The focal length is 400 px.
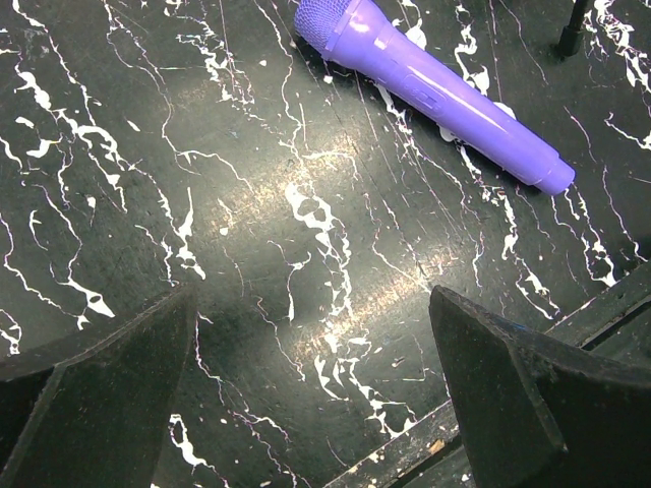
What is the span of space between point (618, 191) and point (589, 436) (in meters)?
0.347

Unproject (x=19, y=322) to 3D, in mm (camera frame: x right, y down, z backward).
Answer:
(-197, 50, -260)

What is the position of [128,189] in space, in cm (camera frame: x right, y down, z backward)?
(-13.0, -4.0, -27.3)

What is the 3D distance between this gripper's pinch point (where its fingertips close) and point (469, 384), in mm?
62

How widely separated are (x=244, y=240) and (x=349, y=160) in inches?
3.83

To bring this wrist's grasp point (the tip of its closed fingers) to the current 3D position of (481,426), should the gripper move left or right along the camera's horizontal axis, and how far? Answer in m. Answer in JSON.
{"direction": "right", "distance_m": 0.045}

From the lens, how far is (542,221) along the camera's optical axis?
319mm

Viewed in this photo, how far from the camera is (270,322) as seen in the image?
0.284 m

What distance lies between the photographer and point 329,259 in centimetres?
29.2

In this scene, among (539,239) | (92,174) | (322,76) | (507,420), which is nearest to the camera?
(507,420)

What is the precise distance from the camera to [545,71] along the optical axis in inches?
12.74

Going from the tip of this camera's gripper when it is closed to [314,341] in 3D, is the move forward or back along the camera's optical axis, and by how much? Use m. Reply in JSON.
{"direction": "forward", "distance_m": 0.139}

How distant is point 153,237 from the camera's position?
27.4 cm

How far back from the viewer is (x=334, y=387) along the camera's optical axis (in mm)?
290

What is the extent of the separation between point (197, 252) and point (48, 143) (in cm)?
12.3

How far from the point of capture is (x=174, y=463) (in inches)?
10.68

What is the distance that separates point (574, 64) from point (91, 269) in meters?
0.408

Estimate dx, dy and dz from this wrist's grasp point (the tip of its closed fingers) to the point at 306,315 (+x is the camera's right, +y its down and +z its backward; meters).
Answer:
(-0.006, 0.031, -0.139)

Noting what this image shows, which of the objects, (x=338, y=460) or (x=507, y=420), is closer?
(x=507, y=420)

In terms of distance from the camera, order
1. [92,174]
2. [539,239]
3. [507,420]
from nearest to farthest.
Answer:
[507,420]
[92,174]
[539,239]

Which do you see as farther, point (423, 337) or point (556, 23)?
point (556, 23)

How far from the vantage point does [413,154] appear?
0.304m

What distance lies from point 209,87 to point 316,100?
78mm

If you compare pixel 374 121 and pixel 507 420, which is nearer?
pixel 507 420

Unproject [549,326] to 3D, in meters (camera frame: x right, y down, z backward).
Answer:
(0.186, 0.064, -0.317)

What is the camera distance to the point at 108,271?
269 mm
